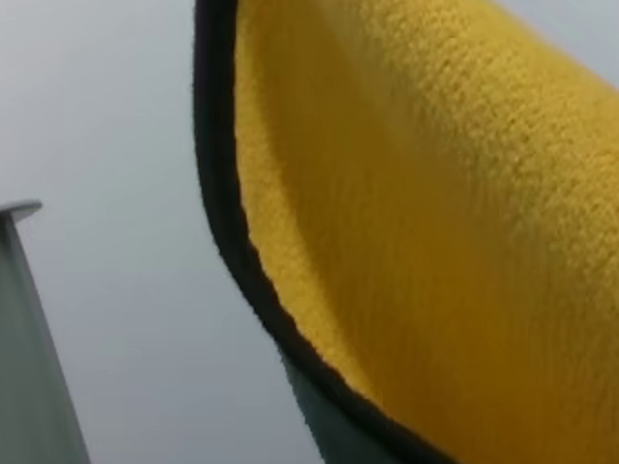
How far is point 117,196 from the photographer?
0.561 metres

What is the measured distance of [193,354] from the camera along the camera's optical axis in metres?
0.572

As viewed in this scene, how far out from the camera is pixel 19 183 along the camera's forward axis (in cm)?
53.3

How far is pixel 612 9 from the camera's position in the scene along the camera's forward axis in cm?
80.2

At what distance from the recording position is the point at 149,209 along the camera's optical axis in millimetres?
571

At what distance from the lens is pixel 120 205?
0.562 m

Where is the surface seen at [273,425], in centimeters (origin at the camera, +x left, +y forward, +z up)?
(1.9, 59.4, -10.4)

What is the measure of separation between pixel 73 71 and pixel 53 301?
117mm

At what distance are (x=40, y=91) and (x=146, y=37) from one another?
2.67 inches

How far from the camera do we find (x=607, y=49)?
793 millimetres

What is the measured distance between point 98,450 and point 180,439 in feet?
0.143

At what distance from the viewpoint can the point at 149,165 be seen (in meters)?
0.574

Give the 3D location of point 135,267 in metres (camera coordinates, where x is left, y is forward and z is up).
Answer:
(0.088, 0.561, -0.018)

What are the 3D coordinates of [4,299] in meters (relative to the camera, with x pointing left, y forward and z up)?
(0.073, 0.270, -0.016)

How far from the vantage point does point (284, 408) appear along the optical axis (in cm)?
60.0

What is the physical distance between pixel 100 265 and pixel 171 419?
0.282ft

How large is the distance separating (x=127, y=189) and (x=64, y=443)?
11.89 inches
